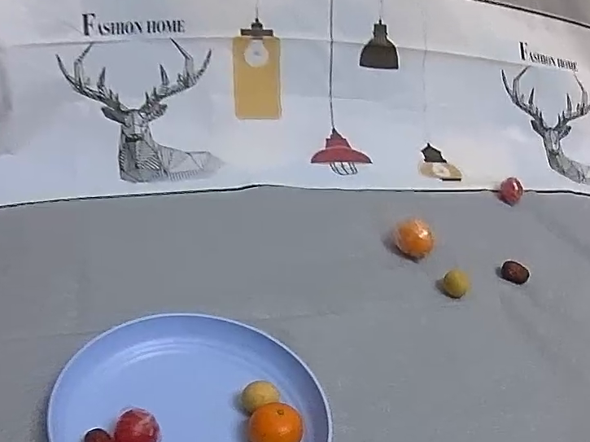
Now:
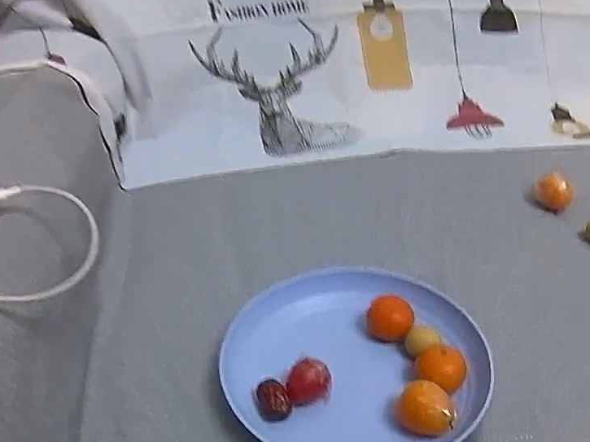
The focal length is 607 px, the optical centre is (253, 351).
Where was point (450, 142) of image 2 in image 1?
[313, 179]
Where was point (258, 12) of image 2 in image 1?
[132, 29]
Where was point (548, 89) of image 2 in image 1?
[422, 129]
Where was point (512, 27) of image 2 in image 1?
[393, 63]
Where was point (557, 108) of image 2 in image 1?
[428, 149]
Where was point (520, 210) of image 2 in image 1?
[378, 255]
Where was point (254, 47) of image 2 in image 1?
[123, 65]
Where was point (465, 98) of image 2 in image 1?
[333, 133]
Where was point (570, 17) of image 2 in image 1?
[455, 58]
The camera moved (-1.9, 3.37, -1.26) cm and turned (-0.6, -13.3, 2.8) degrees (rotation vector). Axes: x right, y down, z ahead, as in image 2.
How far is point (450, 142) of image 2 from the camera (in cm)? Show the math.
Match in image 1: (313, 179)
Lens distortion: too large to triangulate
Depth ≈ 68.4 cm
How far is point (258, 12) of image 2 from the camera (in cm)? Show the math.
Match in image 1: (132, 29)
Lens distortion: too large to triangulate
Depth ≈ 68.3 cm
